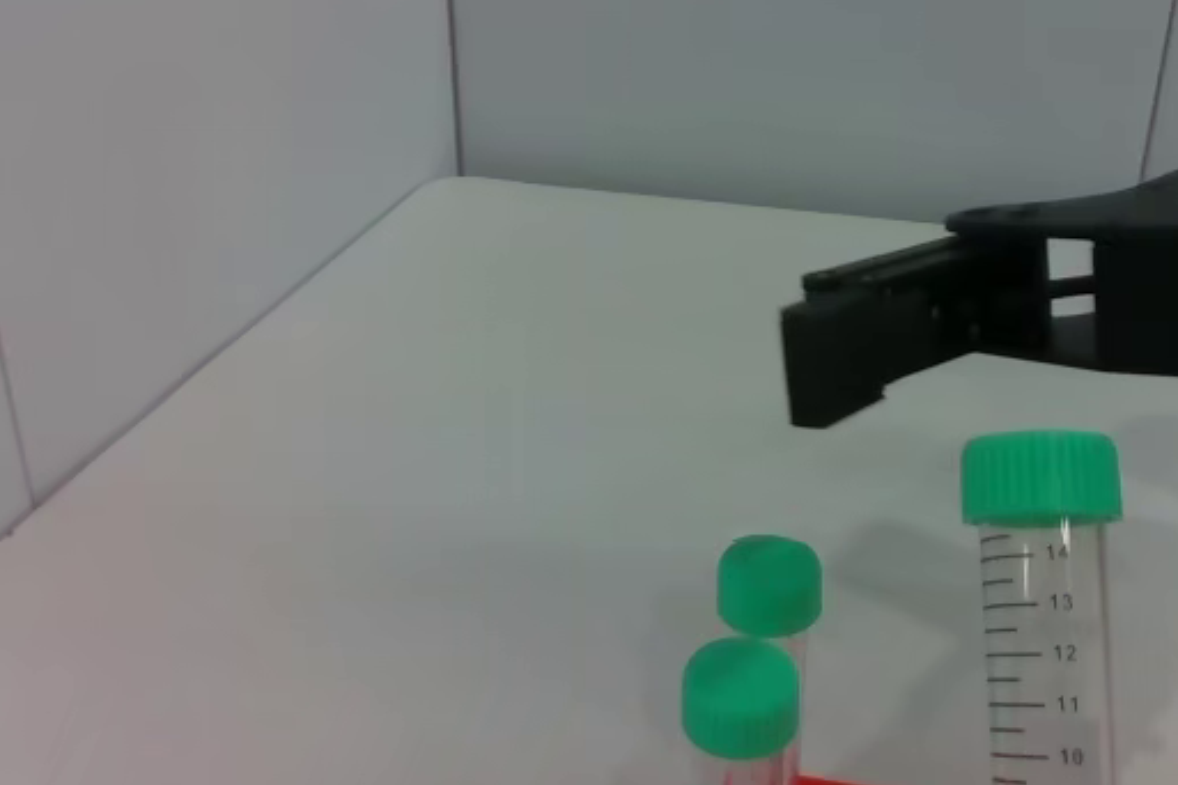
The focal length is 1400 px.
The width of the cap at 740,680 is 0.8 in.
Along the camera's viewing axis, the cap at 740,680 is 9.7 in out.
